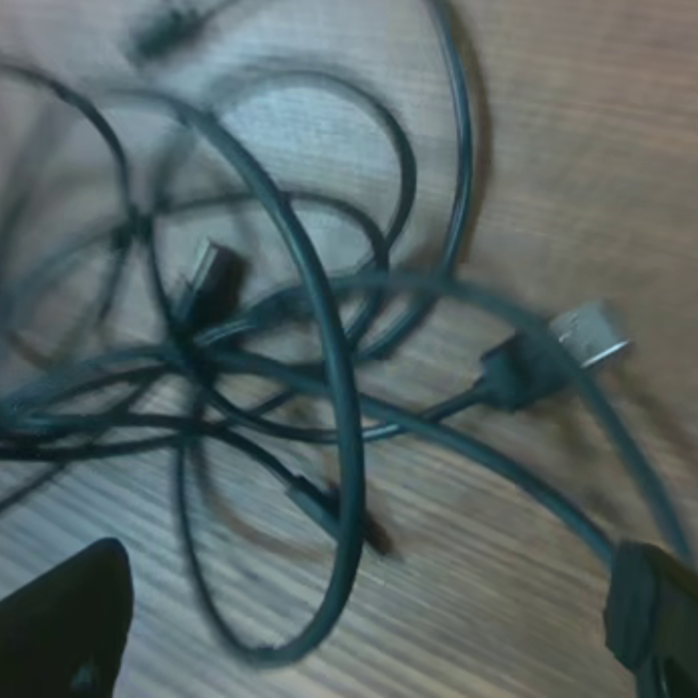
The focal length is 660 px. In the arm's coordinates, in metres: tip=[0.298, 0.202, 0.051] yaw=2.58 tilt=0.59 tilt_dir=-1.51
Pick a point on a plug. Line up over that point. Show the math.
Plug: pixel (521, 379)
Where the gripper would land: (477, 495)
Gap right in the image ~ 0.011 m
Gap up in the image ~ 0.027 m
Image right, in the arm's axes = (cos(yaw), sin(yaw)) = (cos(2.58), sin(2.58)) = (-0.846, 0.533)
Image up, in the arm's axes = (-sin(yaw), cos(yaw)) = (-0.533, -0.846)
Move = gap right * image right + gap up * image up = 0.011 * (-0.846, 0.533) + 0.027 * (-0.533, -0.846) = (-0.024, -0.017) m
Target = tip + move = (0.298, 0.202) + (-0.024, -0.017) = (0.274, 0.185) m
Distance to move = sqrt((-0.024)**2 + (-0.017)**2) = 0.029 m
Already lined up (within 0.02 m)? 0.029 >= 0.02, so no
